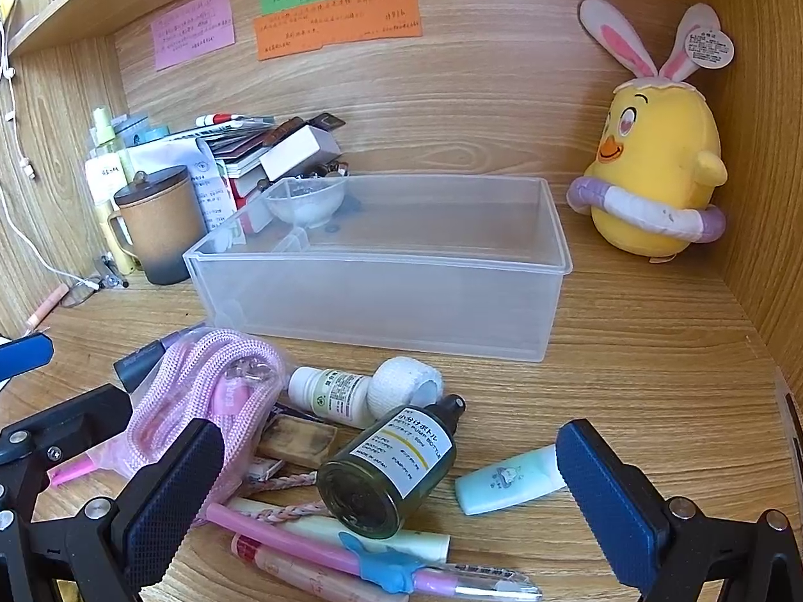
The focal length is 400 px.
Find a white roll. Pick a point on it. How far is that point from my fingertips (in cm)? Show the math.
Where the fingertips would meet: pixel (391, 422), depth ~ 12.9 cm
White roll: pixel (401, 380), depth ~ 19.7 cm
Ahead = object depth - fingertip depth = 19.7 - 12.9 = 6.8 cm
Right of the fingertips ~ 0.6 cm
Down from the fingertips ~ -0.2 cm
Straight-line distance = sqrt(ahead**2 + right**2 + down**2) = sqrt(6.8**2 + 0.6**2 + (-0.2)**2) = 6.8 cm
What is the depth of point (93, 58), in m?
0.372
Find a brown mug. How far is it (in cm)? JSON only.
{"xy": [159, 210], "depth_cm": 34.2}
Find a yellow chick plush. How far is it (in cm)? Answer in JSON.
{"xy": [653, 176], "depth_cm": 25.7}
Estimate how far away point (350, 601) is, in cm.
12.7
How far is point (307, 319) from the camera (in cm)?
27.3
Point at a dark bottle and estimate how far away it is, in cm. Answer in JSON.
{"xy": [387, 470], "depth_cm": 14.2}
